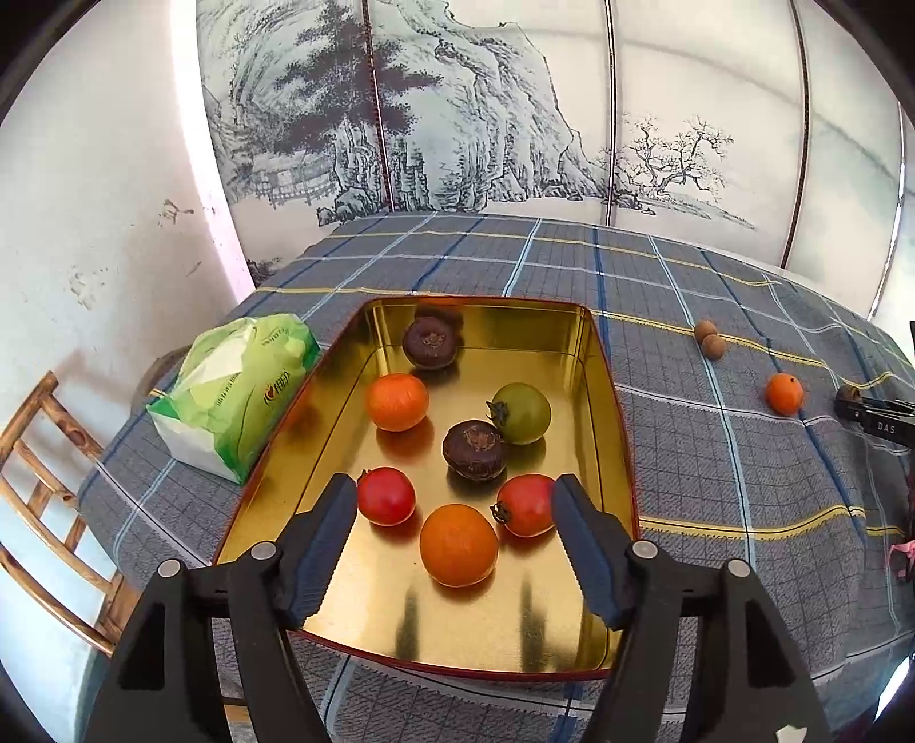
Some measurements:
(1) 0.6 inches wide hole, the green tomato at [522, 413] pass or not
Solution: No.
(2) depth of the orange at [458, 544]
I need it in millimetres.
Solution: About 139 millimetres.
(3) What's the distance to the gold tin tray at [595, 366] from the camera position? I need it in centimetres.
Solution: Around 21.5 centimetres.
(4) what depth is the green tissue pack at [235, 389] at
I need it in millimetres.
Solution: 191 millimetres from the camera.
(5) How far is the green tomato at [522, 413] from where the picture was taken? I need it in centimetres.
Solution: 19.5 centimetres or so.
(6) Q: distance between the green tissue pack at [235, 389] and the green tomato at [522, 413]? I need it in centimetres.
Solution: ~17.7 centimetres
